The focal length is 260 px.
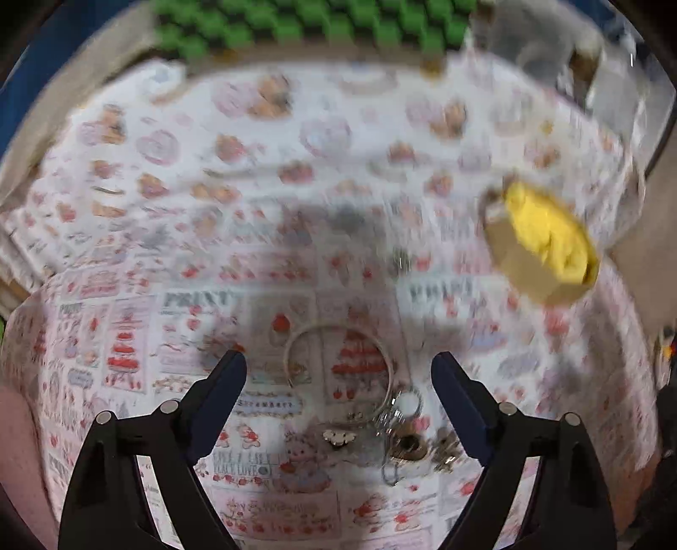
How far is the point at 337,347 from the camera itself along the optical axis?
154mm

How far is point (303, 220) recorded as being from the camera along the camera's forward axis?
0.203 meters

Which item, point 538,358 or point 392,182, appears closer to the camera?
point 538,358

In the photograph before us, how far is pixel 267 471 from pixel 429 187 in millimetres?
259

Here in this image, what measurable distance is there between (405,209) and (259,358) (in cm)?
16.8

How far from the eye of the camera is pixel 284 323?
0.159m

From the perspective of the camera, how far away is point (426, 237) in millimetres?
203

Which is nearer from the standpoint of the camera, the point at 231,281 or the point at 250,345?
the point at 250,345

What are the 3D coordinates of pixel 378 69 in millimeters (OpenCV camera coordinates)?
(26, -137, 124)

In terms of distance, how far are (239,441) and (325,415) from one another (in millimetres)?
53

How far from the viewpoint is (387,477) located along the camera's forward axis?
114mm

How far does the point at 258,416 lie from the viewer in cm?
12.8

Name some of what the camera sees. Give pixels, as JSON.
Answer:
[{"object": "green checkered box", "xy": [313, 30]}, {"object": "gold box", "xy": [536, 245]}]

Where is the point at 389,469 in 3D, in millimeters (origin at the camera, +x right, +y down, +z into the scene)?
(30, 105, 117)

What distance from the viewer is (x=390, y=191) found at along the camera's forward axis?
0.225 m

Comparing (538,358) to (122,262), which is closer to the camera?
(538,358)

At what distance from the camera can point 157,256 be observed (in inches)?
7.15

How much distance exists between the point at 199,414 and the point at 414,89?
0.684 ft
